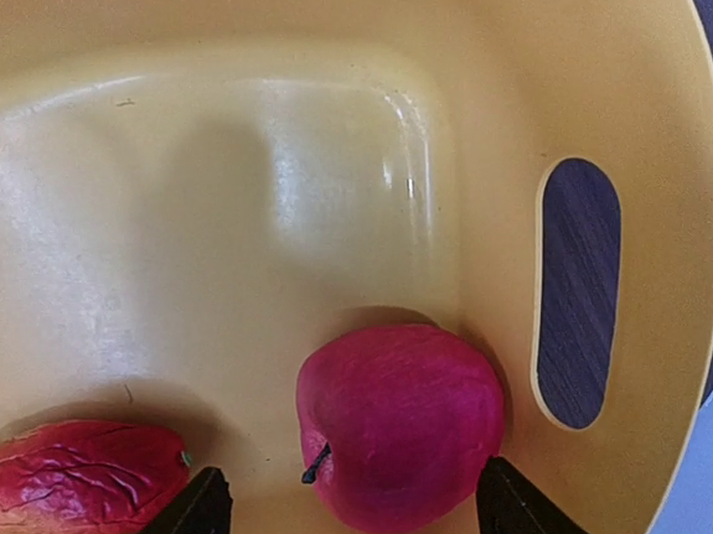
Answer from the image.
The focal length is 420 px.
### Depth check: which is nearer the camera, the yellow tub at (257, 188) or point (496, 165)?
Point (496, 165), I think.

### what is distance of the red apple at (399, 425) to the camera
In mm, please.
114 mm.

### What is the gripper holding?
Nothing clearly; its fingers look open.

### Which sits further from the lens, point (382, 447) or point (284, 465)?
That's point (284, 465).

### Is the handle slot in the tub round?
No, the slot is a long oval with rounded ends.

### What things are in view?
A yellowish tub with a handle slot, a round pinkish-red fruit-like object with a dark stem, a wrinkled red object, and two dark gripper fingertips.

